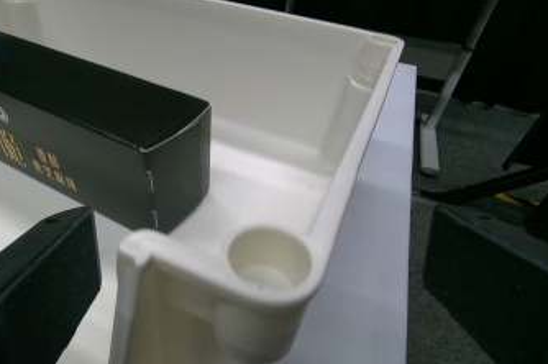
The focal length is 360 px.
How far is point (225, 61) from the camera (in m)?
0.24
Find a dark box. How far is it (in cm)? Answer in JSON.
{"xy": [97, 131], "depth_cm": 14.3}
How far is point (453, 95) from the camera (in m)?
2.02
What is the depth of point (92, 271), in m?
0.09
